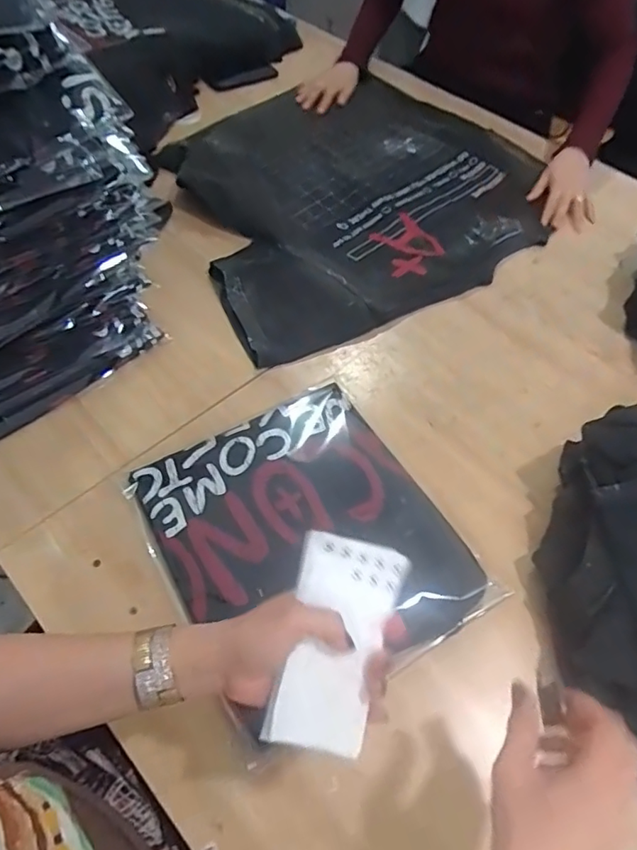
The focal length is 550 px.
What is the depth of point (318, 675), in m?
0.38
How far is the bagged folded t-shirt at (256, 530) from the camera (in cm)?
58.2
